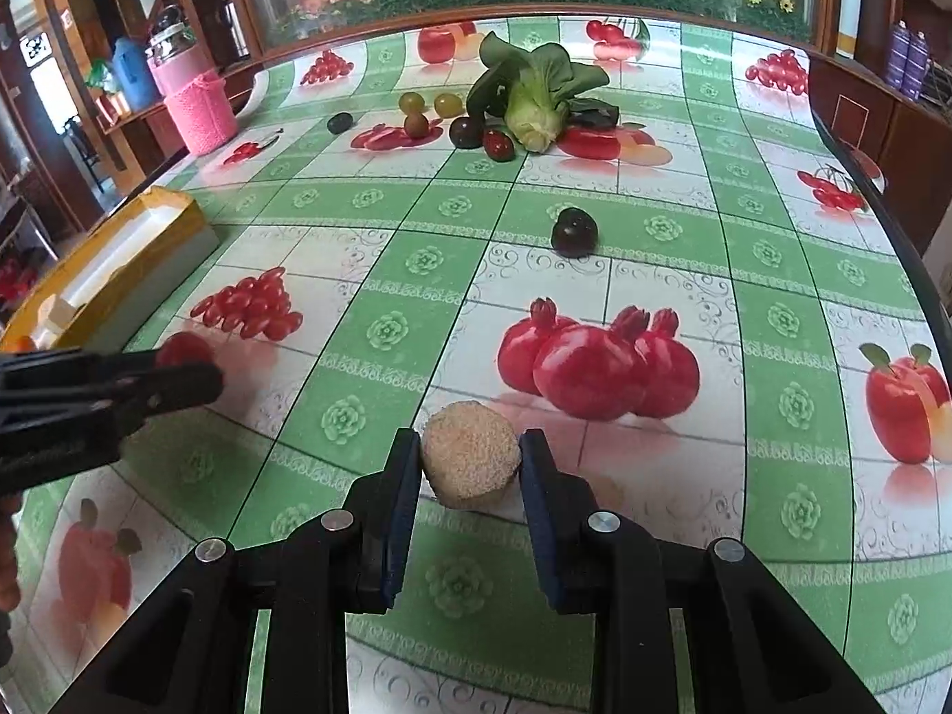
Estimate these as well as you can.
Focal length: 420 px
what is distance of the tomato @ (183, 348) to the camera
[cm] Close to 15.7 centimeters.
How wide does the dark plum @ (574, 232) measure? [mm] Just about 24 millimeters.
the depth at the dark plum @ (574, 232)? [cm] I'd estimate 20.1 centimeters.
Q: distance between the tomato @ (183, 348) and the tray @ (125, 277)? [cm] Somewhere around 12.3 centimeters.
